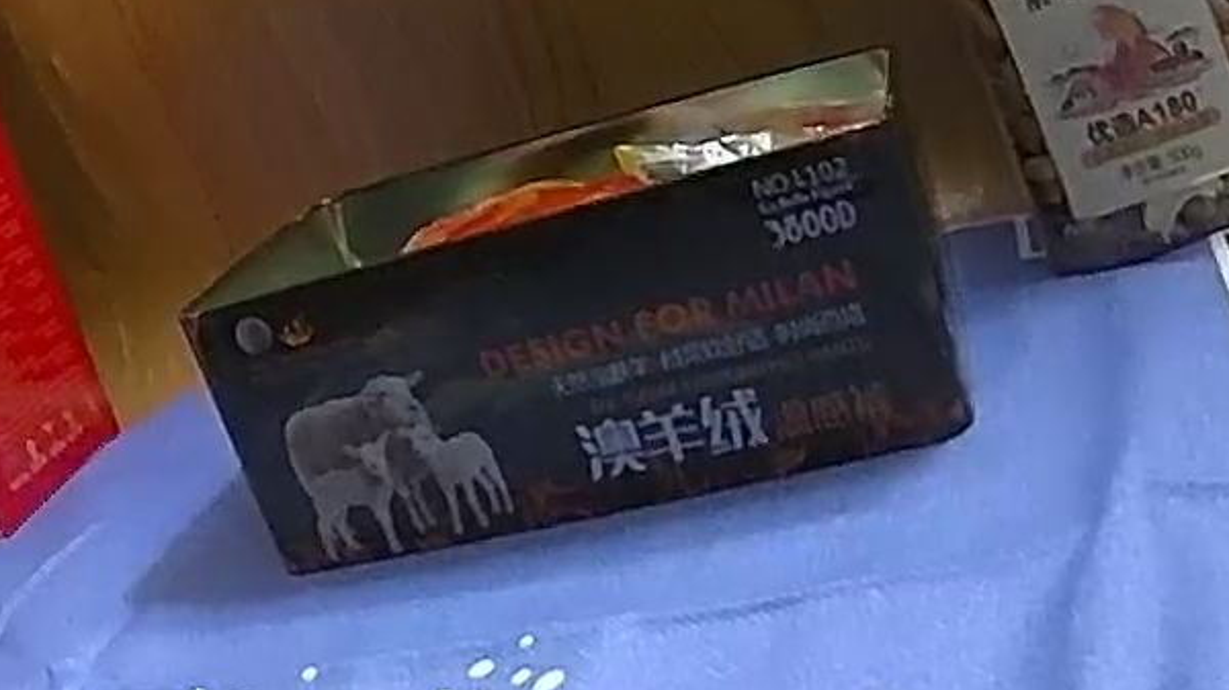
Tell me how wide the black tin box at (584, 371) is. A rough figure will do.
about 20 centimeters
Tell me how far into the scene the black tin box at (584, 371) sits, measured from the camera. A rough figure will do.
about 39 centimeters
